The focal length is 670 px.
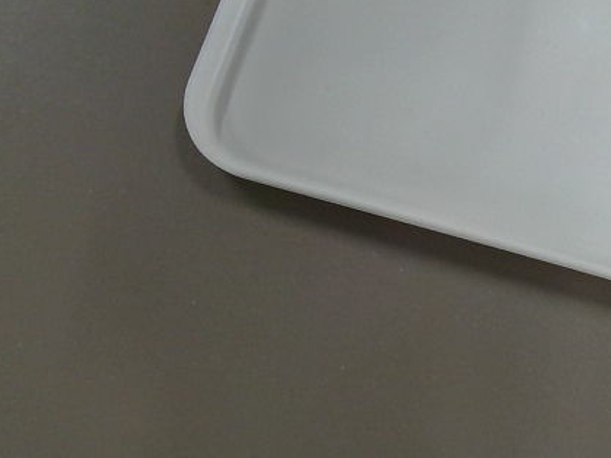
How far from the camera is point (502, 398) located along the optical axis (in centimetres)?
24.9

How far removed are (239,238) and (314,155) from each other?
47mm

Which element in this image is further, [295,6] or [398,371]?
[295,6]

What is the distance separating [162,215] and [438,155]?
0.118 metres

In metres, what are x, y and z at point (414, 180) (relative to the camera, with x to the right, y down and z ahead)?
(0.045, -0.020, 0.278)

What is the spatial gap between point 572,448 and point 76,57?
26.8 cm

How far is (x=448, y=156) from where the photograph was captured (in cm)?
27.8

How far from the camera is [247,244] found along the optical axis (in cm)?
28.1

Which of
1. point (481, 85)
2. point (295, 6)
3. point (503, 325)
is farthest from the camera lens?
point (295, 6)

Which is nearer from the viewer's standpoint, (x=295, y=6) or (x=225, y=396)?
(x=225, y=396)

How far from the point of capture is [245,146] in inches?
11.51

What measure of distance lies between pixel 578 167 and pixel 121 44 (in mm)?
207

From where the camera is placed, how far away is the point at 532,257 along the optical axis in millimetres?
262

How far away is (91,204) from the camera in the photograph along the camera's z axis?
0.296m

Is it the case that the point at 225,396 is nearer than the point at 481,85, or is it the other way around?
the point at 225,396

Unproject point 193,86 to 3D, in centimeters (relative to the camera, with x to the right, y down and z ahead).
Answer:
(-4.7, -6.0, 29.4)

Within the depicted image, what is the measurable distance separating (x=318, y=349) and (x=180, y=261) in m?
0.069

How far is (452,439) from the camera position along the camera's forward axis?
0.813 feet

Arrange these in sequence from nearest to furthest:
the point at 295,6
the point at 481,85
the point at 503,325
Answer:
the point at 503,325
the point at 481,85
the point at 295,6

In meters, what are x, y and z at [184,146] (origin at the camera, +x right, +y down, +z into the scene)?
(-0.052, -0.035, 0.297)

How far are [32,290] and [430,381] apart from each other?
168mm

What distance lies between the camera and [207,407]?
0.867 feet

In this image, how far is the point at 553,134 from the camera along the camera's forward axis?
0.275 metres
